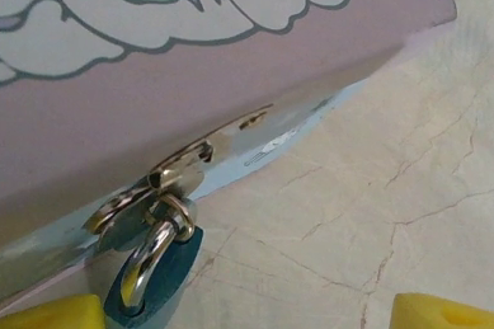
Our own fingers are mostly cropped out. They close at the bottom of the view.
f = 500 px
* **required lateral move for the pale blue cartoon tin at pixel column 99, row 80:** left
* **Own-frame vertical gripper shift toward the pale blue cartoon tin at pixel column 99, row 80:** up
